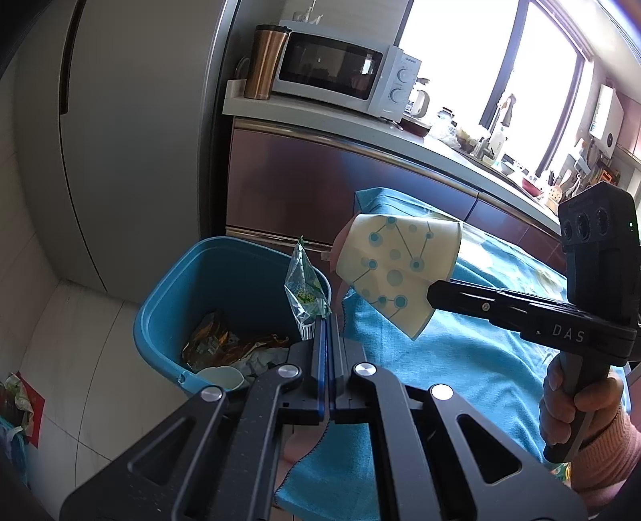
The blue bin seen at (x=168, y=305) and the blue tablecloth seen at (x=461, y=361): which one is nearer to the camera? The nearer one is the blue tablecloth.
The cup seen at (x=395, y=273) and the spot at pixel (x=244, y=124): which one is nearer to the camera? The nearer one is the cup seen at (x=395, y=273).
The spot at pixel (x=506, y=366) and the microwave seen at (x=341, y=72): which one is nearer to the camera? The nearer one is the spot at pixel (x=506, y=366).
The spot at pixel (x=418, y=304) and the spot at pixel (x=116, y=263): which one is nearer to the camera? The nearer one is the spot at pixel (x=418, y=304).
